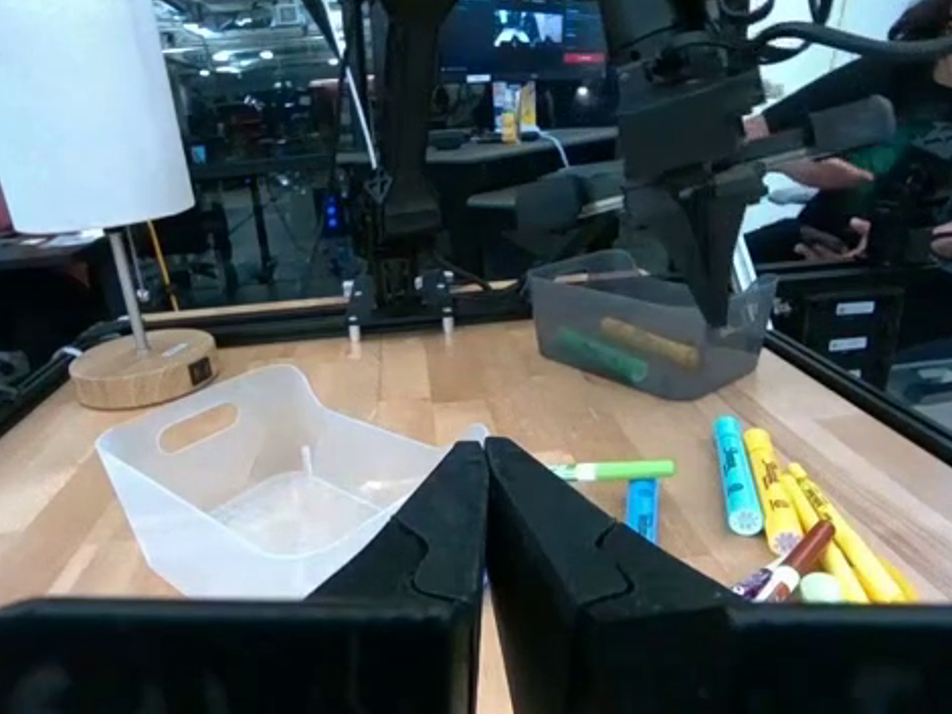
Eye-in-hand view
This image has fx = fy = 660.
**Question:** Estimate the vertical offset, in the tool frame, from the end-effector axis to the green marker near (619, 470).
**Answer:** Down by 15.2 centimetres.

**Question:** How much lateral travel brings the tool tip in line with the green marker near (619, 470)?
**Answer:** Right by 11.1 centimetres.

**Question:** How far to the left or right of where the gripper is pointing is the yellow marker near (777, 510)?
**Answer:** Right by 19.3 centimetres.

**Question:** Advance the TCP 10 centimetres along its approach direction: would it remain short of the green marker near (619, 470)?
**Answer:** Yes.

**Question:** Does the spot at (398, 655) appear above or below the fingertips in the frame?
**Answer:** Below.

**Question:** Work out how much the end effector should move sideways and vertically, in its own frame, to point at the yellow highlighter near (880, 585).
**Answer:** Right by 21.1 centimetres; down by 15.7 centimetres.

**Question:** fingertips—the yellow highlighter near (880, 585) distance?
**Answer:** 31.0 centimetres.

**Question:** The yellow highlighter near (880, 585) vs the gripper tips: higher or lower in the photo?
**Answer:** Lower.

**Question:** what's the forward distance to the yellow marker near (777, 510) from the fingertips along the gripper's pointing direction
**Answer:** 22.8 centimetres.

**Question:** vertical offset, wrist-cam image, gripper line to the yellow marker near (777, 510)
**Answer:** Down by 15.7 centimetres.

